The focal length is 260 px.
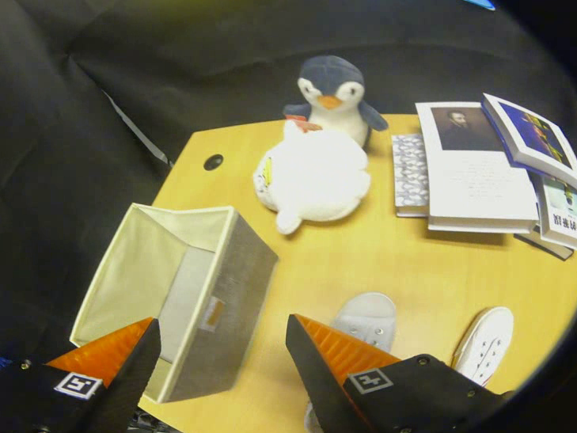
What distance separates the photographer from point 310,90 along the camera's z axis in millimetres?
353

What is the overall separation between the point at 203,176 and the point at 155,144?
52.9 centimetres

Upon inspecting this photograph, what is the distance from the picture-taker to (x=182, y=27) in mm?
437

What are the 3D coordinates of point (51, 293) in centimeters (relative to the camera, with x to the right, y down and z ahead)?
(-82.0, 32.9, 60.0)

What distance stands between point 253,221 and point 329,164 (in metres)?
0.200

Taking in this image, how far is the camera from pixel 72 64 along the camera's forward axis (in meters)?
0.529

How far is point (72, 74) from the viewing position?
54.8 cm

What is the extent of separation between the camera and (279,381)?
29.9 centimetres

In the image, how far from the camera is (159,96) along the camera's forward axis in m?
0.686

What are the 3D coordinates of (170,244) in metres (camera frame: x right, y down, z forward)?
(-0.213, 0.059, 0.436)

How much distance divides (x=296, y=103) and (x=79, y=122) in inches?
29.64

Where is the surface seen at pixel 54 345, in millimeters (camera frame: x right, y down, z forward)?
(-860, 601, 571)

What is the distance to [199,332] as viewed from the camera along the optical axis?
0.212m

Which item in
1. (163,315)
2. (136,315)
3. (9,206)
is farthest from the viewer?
(9,206)

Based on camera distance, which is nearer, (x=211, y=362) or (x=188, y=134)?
(x=211, y=362)

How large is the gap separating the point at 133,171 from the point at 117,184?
3.83 inches

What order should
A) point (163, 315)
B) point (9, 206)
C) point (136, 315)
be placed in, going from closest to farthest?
1. point (136, 315)
2. point (163, 315)
3. point (9, 206)

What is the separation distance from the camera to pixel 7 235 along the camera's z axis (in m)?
0.452

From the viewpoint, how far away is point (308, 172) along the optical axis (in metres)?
0.363

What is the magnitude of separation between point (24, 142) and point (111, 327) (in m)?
0.766

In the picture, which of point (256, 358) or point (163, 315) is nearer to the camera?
point (256, 358)

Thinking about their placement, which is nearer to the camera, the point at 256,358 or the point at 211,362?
the point at 211,362

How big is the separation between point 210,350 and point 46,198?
0.838 m
